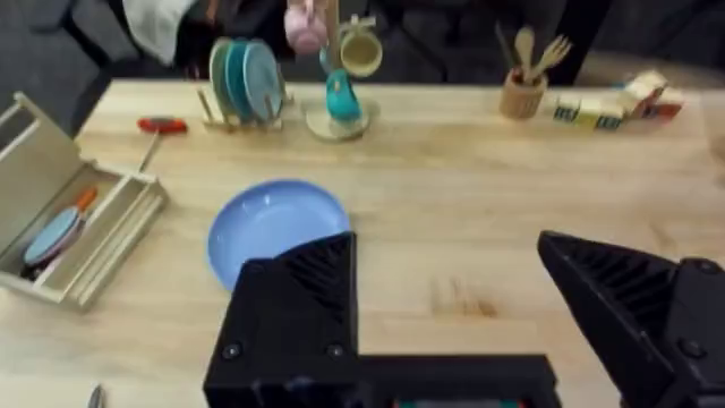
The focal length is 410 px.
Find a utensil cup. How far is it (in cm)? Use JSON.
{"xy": [523, 95], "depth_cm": 61.4}
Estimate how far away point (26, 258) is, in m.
0.485
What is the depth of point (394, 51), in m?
2.202
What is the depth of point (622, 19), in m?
2.521
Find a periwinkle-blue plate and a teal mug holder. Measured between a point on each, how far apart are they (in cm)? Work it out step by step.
Periwinkle-blue plate: pixel (273, 221), depth ≈ 54.8 cm
Teal mug holder: pixel (341, 95), depth ≈ 58.1 cm
Offset across the image ≈ 19.7 cm
Depth offset = 58.1 − 54.8 = 3.3 cm
Total distance = √(offset across the image² + depth offset²) = √(19.7² + 3.3²) = 20.0 cm
